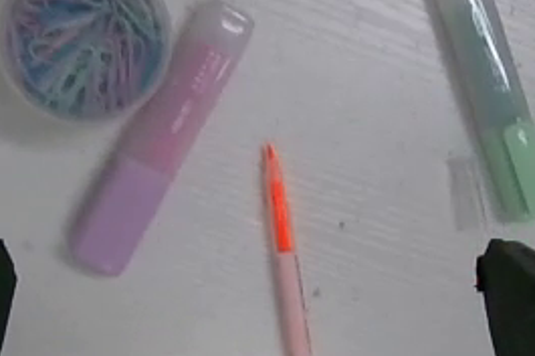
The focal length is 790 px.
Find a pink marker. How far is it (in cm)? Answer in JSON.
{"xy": [160, 136], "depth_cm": 30.8}
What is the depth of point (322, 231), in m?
0.340
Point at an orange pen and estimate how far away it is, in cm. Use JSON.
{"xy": [277, 203], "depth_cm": 33.2}
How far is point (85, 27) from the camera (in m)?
0.273
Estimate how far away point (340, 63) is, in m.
0.335
